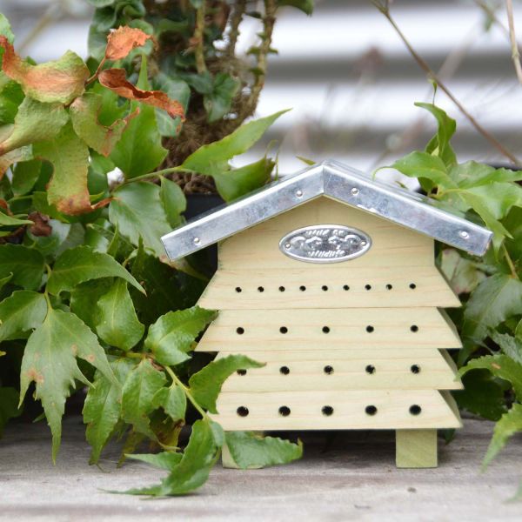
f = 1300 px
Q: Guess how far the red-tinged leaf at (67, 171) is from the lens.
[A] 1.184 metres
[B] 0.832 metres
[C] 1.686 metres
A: B
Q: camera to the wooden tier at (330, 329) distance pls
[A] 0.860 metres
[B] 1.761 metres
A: A
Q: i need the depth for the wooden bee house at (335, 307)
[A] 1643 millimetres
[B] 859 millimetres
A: B
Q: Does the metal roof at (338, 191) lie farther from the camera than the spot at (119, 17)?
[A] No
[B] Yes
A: A
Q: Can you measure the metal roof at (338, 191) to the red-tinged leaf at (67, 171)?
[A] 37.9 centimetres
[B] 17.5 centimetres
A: B
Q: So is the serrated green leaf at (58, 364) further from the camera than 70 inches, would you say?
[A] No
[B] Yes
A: A
